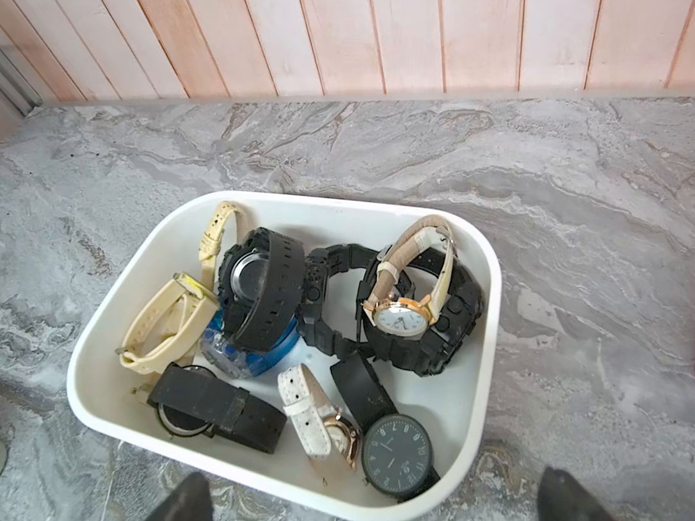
Query: To wedge a folded napkin into the gap between the black watch seen at x=258, y=312 and the thin cream-strapped watch seen at x=402, y=317, which side of the black watch seen at x=258, y=312 should it go against, from the camera's view: left or right?
Result: right
Query: If a tape measure were stretched from the thin cream-strapped watch seen at x=402, y=317 to the black watch seen at x=258, y=312, which way would it unroll in the image, left or right?
Result: left
